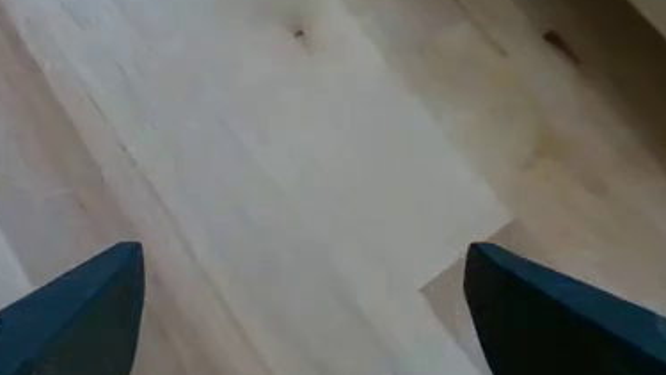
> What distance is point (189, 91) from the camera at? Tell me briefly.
Estimated at 171 mm.
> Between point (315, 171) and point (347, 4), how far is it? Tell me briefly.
69 mm
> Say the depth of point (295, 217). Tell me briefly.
165 mm from the camera.
